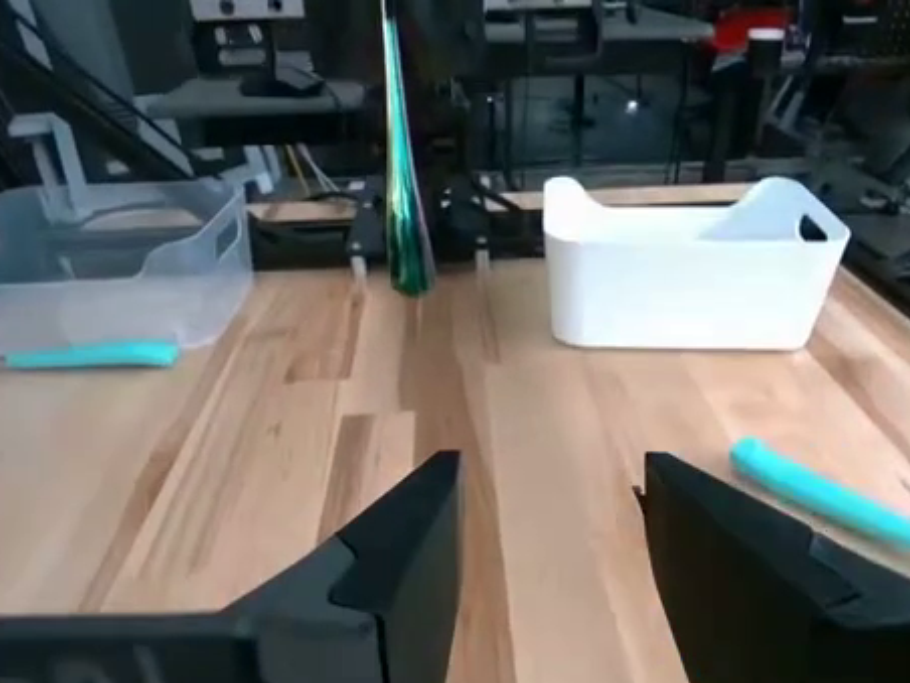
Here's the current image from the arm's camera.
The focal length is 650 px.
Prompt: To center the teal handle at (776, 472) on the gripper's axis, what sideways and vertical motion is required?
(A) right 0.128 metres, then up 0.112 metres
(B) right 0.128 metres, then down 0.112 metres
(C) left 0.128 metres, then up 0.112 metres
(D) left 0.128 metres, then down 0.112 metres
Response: B

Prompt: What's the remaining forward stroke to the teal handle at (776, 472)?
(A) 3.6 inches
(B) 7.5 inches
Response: B

